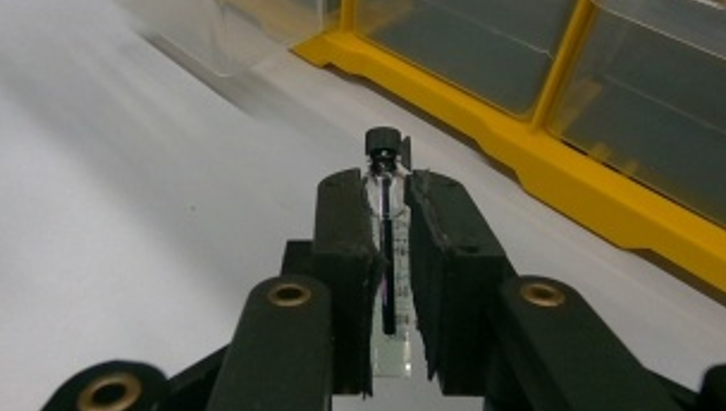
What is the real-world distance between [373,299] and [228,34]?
0.642 feet

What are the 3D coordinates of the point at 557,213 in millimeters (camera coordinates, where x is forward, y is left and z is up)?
(242, -89, -4)

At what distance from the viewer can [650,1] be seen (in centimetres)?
17.3

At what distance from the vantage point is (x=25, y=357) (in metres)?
0.177

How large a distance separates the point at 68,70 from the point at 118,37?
42mm

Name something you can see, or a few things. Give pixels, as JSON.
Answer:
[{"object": "small clear vial", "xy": [388, 244]}]

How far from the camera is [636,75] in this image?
19.9cm

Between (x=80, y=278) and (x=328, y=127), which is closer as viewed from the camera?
(x=80, y=278)

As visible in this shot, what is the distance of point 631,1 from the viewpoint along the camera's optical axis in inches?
6.96

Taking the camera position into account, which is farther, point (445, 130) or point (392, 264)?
point (445, 130)

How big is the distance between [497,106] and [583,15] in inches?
2.39

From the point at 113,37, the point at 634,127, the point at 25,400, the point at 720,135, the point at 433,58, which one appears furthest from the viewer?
the point at 113,37

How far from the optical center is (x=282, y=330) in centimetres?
6.2

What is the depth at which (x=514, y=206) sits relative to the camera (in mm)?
244

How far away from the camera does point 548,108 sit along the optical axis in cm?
23.0

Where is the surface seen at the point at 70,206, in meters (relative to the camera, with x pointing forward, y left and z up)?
(0.223, 0.129, -0.001)

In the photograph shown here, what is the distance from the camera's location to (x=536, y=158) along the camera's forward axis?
0.234 m

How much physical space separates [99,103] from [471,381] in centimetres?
26.1
